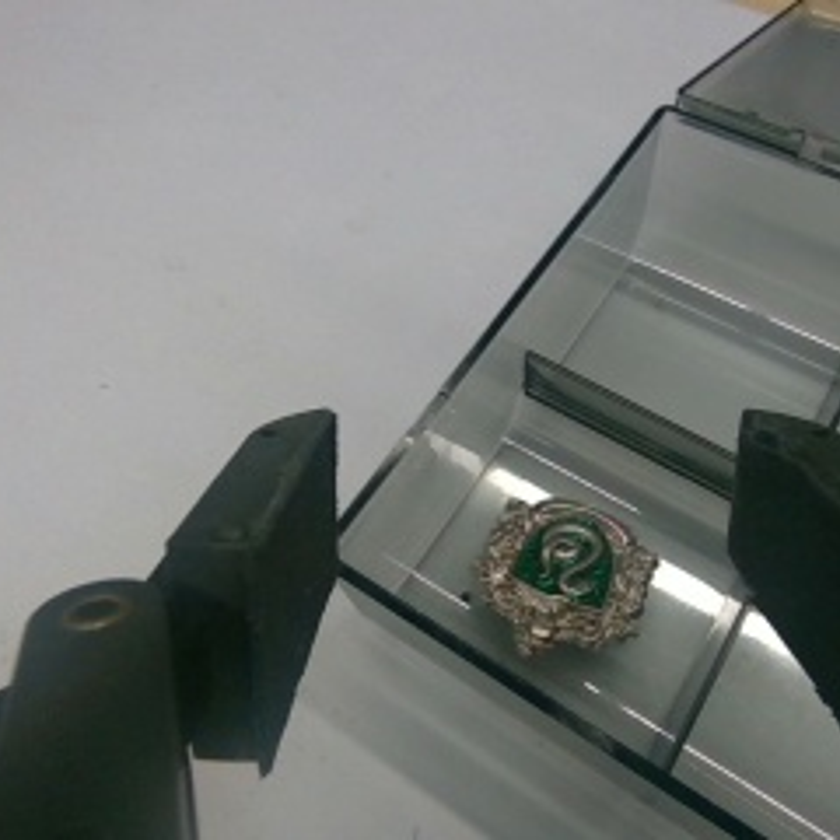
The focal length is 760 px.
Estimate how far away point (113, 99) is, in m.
0.247
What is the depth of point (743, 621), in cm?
15.2
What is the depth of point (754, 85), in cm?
20.2
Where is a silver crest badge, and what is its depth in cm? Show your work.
Position in the image: (565, 565)
Edges: (481, 580), (652, 567)
Size in pixels = √((652 − 481)² + (580 − 567)²) = 171 px
Physical size ≈ 3.5 cm
Depth = focal length × physical size ÷ size in pixels = 760 × 3.5 ÷ 171 = 15.6 cm
